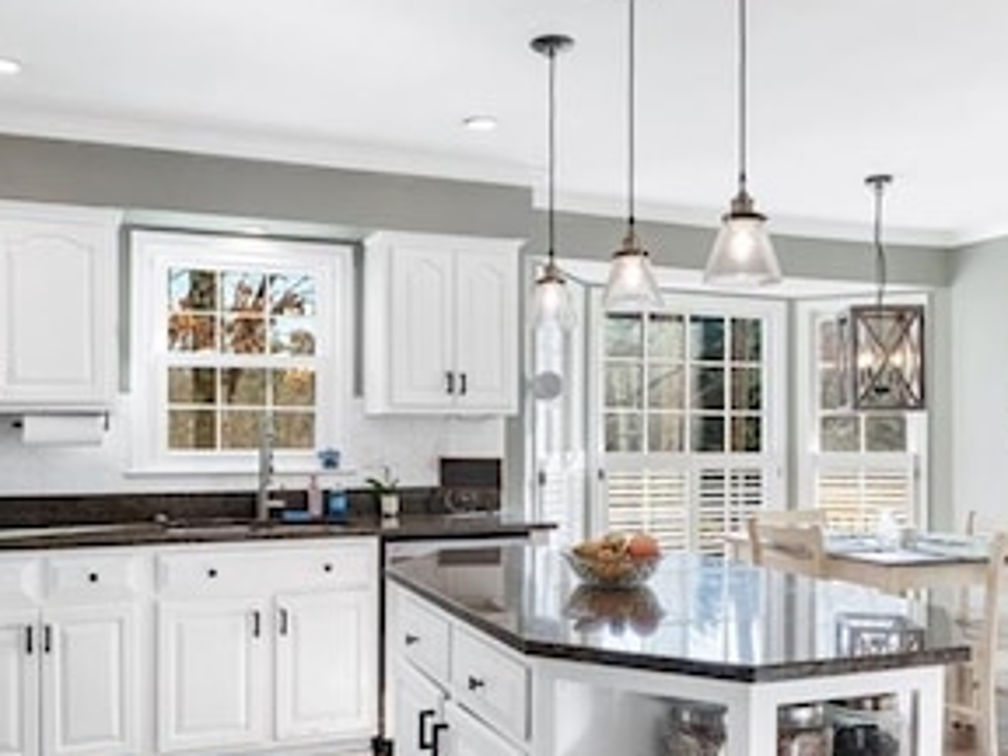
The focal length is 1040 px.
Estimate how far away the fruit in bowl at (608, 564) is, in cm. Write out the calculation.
Edge pixels: (566, 559), (661, 559)
True size ≈ 23.5 cm
Size in pixels = 661 - 566 = 95 px
Depth = focal length * true size / size in pixels = 1040 * 23.5 / 95 = 257.3 cm
